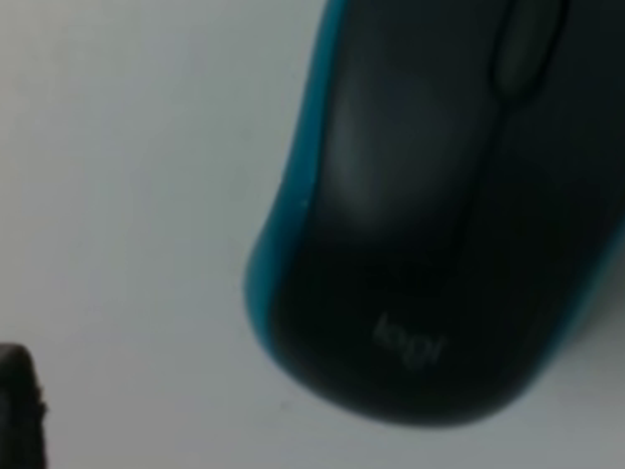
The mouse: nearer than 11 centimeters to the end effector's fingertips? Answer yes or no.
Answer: Yes
